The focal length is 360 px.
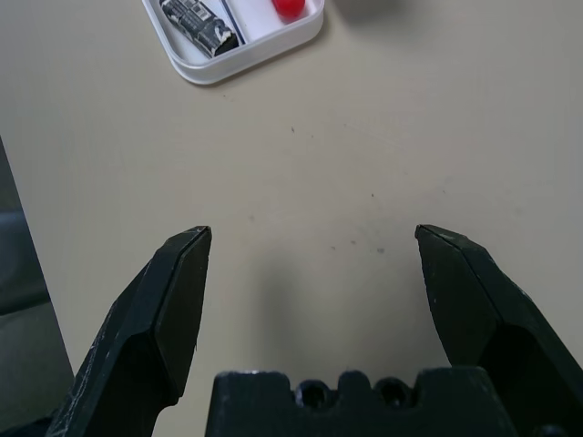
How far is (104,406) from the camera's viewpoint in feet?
0.21

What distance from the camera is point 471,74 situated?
0.603 ft

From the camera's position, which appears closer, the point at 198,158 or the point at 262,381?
the point at 262,381

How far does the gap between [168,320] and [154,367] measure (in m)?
0.01

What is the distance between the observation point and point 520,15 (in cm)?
18.7

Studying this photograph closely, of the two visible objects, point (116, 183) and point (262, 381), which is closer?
point (262, 381)

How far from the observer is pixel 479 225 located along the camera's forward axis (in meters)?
0.17

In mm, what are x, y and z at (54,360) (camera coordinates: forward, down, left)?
(170, 69, 112)

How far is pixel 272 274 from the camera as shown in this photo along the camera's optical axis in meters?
0.17

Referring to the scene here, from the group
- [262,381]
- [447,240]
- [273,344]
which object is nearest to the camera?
[262,381]

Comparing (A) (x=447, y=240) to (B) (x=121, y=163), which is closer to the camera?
(A) (x=447, y=240)

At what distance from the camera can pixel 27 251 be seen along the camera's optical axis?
17.8 cm

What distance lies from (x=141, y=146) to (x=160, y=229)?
45 mm

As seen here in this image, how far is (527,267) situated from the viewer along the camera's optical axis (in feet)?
0.56

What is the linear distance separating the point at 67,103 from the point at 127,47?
0.142ft

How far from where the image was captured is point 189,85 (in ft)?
0.61

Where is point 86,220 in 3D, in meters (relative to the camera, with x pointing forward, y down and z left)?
(0.178, 0.001, 0.100)

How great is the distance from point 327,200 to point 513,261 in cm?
9.4

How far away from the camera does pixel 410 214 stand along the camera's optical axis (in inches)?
6.89

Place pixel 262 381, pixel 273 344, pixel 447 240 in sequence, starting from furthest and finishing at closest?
1. pixel 273 344
2. pixel 447 240
3. pixel 262 381

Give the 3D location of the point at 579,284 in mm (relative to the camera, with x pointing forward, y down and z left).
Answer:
(168, 31, -139)

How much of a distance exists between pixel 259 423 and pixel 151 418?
0.135 feet

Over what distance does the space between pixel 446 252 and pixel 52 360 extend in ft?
0.60
